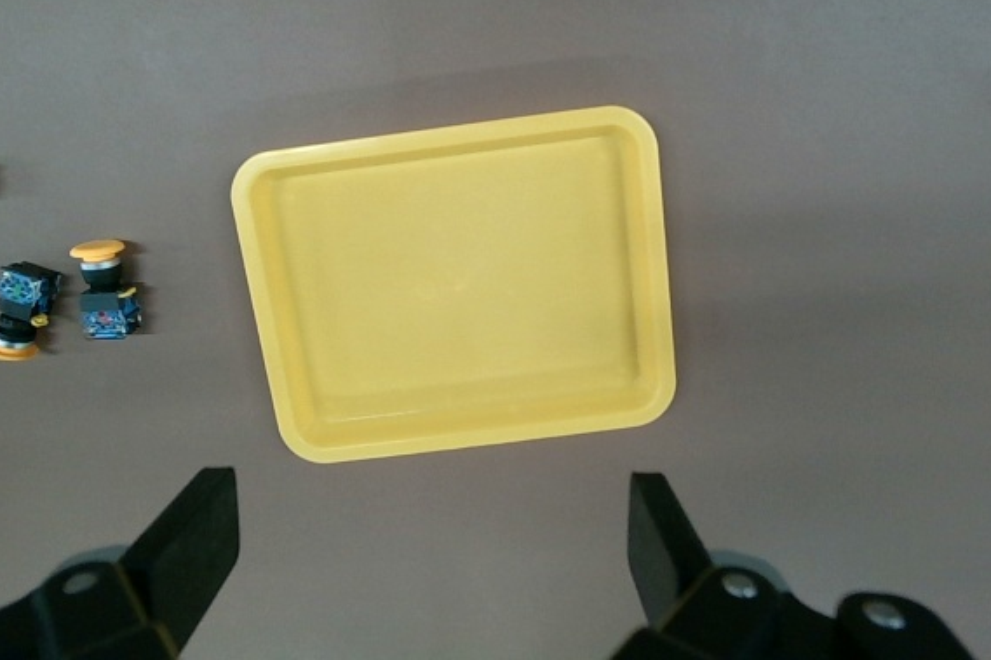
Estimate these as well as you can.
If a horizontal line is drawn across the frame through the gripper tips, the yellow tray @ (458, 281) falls above it.
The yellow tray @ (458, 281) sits 564 mm from the camera.
